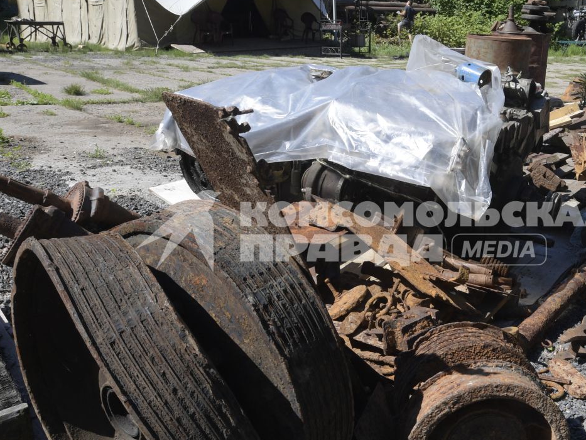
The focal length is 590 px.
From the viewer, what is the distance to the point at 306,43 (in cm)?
2214

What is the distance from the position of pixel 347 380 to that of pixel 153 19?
18.0 metres

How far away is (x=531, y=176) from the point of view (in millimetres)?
4878

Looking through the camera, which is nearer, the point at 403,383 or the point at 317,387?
the point at 317,387

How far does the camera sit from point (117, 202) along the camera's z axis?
548 cm

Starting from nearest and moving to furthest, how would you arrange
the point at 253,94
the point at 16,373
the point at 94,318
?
the point at 94,318 < the point at 16,373 < the point at 253,94

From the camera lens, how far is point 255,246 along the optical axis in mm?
2108

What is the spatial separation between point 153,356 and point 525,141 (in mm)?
3932

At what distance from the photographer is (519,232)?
4.69 meters

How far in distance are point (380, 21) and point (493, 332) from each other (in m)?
23.8

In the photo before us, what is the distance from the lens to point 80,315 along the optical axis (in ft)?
5.85

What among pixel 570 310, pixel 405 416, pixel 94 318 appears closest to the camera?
pixel 94 318

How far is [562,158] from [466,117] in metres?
2.78

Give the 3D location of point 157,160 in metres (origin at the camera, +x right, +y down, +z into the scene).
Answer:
(-1.47, -0.66, 6.83)

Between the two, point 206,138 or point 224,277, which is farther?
point 206,138

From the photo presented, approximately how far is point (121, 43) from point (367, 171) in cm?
1675

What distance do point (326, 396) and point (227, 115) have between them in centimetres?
184

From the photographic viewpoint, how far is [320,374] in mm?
1966

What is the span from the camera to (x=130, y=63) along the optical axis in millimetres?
15724

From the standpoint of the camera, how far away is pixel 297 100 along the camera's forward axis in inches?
167

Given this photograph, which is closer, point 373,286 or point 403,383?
point 403,383

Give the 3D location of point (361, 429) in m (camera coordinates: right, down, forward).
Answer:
(0.28, 0.84, 2.34)

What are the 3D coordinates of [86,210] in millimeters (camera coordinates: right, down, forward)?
(-1103, -46, 3379)
